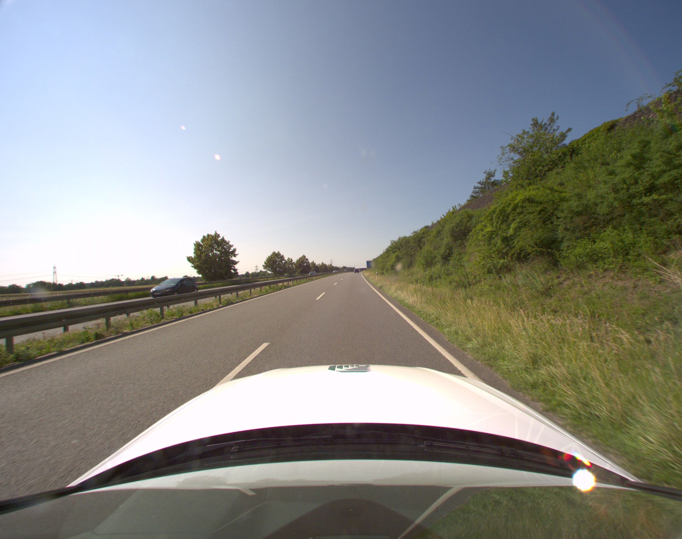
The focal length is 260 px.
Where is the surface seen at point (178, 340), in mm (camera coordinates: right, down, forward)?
(-3803, 1615, 5788)

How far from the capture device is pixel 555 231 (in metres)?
9.06

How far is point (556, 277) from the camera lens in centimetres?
859

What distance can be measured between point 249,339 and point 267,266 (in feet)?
216

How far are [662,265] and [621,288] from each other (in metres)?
0.91

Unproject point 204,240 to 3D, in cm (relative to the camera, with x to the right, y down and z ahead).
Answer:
(-2223, -433, 4022)

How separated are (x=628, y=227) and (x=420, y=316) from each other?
612cm

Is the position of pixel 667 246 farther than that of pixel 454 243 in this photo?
No

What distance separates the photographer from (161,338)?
6029 millimetres

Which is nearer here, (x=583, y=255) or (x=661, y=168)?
(x=661, y=168)

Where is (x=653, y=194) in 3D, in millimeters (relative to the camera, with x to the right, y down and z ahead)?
(8285, -1945, 6859)

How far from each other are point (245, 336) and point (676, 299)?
9040 mm

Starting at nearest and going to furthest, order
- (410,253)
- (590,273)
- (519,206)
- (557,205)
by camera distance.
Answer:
(590,273) → (557,205) → (519,206) → (410,253)

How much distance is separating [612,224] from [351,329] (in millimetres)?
8514

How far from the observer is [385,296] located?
559 inches

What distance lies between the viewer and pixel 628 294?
6038 mm

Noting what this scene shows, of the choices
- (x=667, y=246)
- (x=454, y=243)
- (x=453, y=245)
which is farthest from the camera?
(x=453, y=245)

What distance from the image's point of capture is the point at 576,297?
6.99 meters

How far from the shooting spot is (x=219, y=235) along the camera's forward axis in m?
40.8

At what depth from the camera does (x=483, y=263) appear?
12.0 metres

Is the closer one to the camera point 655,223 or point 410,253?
point 655,223

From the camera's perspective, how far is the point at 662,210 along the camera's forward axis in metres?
6.53

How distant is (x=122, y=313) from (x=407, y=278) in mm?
21509
